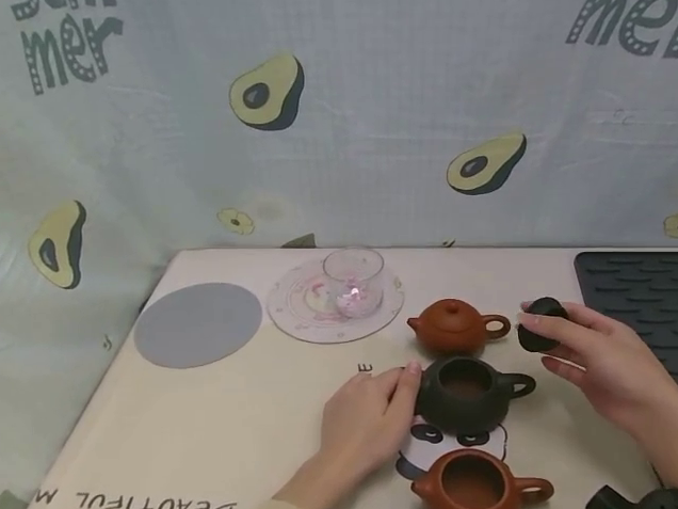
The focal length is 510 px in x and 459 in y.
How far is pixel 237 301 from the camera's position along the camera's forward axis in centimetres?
67.0

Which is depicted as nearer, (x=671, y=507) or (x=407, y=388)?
(x=671, y=507)

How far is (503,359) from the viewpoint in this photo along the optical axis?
0.549 metres

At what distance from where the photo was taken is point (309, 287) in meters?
0.682

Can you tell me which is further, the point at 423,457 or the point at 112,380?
the point at 112,380

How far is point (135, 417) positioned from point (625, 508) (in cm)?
45.6

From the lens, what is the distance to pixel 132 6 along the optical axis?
0.540 m

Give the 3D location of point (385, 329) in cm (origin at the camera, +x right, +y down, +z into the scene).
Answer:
(5.6, 10.1, 61.3)

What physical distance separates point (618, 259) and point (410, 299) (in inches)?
11.63

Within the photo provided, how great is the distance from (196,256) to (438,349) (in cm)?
39.1

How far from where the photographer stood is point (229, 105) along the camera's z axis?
0.601 m

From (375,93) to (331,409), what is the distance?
1.234 feet

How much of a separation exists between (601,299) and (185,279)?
0.547 meters

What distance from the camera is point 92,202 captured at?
56.6 cm

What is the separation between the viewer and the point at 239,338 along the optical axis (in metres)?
0.616

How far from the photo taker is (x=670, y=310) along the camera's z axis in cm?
59.5

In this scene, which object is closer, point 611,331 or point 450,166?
point 611,331

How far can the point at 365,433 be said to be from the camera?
44.2 centimetres

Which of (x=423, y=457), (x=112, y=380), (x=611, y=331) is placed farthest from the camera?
(x=112, y=380)

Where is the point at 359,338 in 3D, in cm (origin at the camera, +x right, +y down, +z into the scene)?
(2.5, 11.1, 60.6)

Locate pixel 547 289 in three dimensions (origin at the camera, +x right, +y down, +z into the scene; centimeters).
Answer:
(26.7, 5.0, 64.0)

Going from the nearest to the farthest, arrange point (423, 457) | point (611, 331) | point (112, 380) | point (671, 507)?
point (671, 507), point (611, 331), point (423, 457), point (112, 380)

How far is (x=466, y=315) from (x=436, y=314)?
3.3cm
